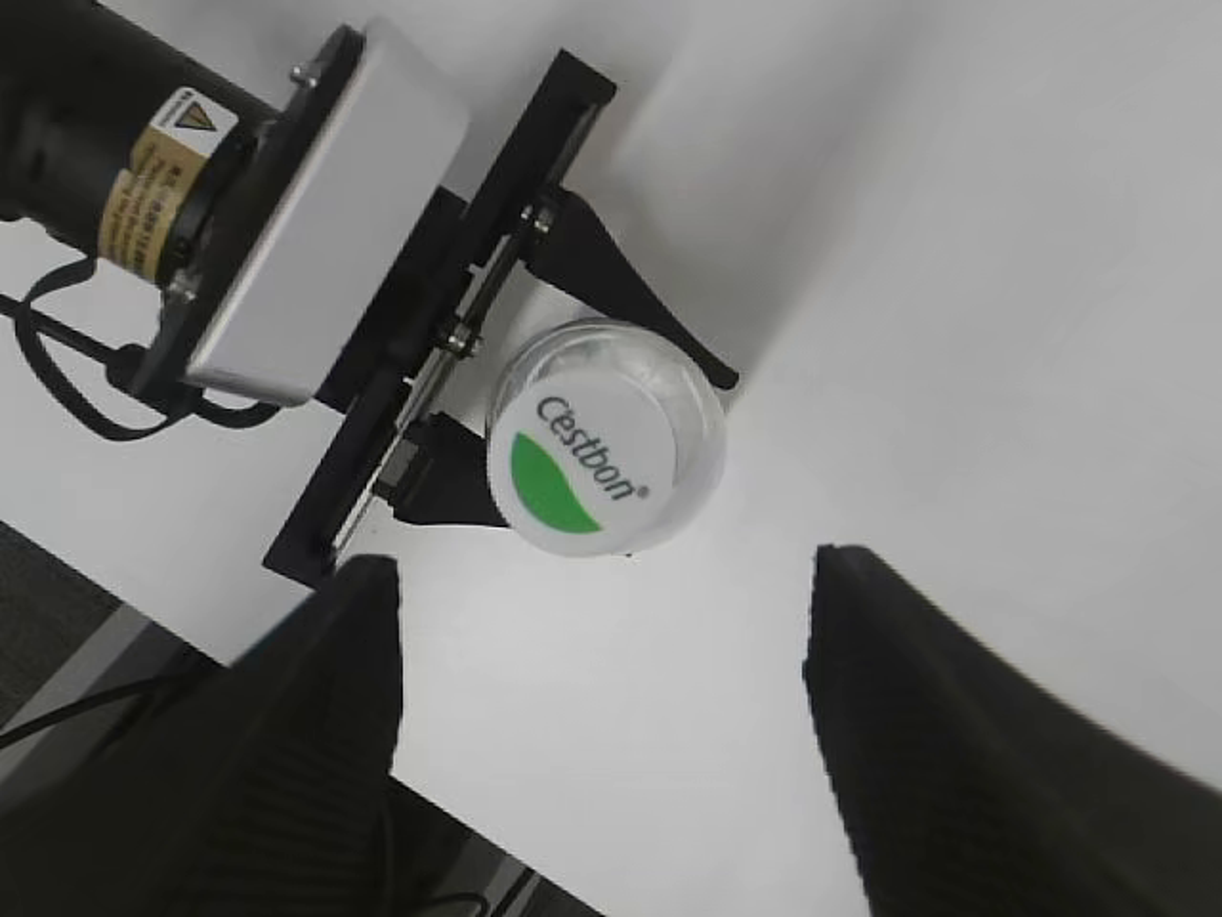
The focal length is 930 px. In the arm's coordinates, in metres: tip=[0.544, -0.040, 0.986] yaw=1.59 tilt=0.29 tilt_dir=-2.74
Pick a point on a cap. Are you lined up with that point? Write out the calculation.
Cap: pixel (596, 465)
Where the gripper would land: (620, 563)
Error right in the image ≈ -0.004 m
Error up in the image ≈ 0.016 m
Image right, in the arm's axes = (cos(yaw), sin(yaw)) = (cos(1.59), sin(1.59)) = (-0.019, 1.000)
Image up, in the arm's axes = (-sin(yaw), cos(yaw)) = (-1.000, -0.019)
Move = error right * image right + error up * image up = -0.004 * (-0.019, 1.000) + 0.016 * (-1.000, -0.019) = (-0.016, -0.004) m
New position = tip + move = (0.544, -0.040) + (-0.016, -0.004) = (0.528, -0.044) m
Length of the move = sqrt((-0.016)^2 + (-0.004)^2) = 0.016 m
Lined up (within 0.02 m)? 0.016 < 0.02, so yes
